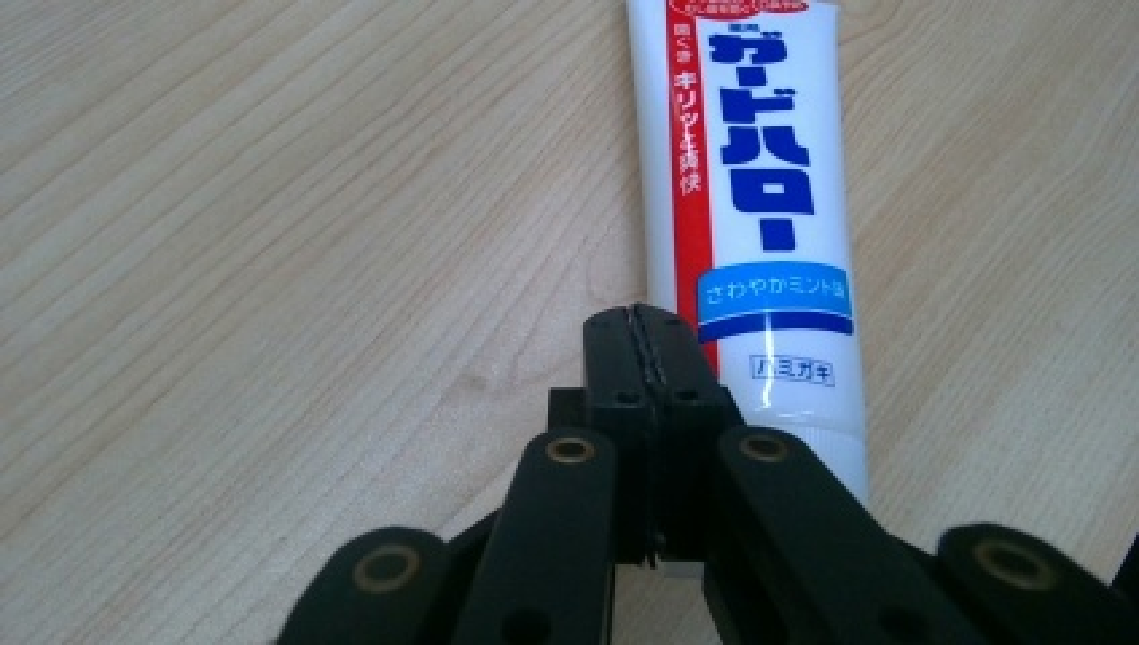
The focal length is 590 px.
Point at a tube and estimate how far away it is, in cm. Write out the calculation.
Location: (758, 202)
Opposite edges: (649, 259), (847, 245)
Span in the image = √((847 − 649)² + (259 − 245)²) = 198 px
Actual span ≈ 4.0 cm
Distance from the camera = focal length × actual span ÷ span in the image = 590 × 4.0 ÷ 198 = 11.9 cm
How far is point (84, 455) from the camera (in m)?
0.126
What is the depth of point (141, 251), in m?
0.140
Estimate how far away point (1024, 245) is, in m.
0.151
